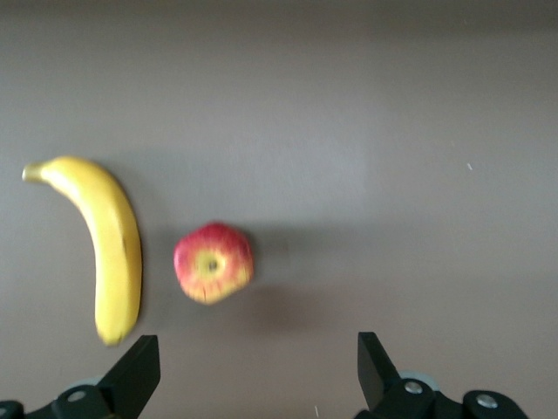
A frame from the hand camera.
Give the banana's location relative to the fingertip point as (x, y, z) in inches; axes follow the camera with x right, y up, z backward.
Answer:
(-6.8, 3.7, -5.6)
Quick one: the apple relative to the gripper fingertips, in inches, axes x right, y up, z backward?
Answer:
(-1.9, 0.8, -4.8)
